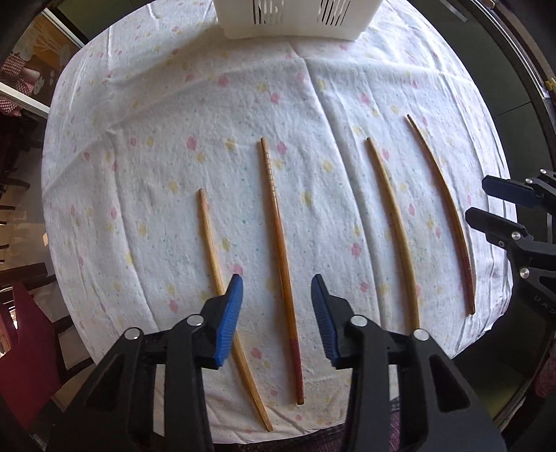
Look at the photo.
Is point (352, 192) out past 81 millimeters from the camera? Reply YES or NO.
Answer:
YES
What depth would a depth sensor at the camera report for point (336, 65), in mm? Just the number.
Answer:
135
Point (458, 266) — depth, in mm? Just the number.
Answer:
152
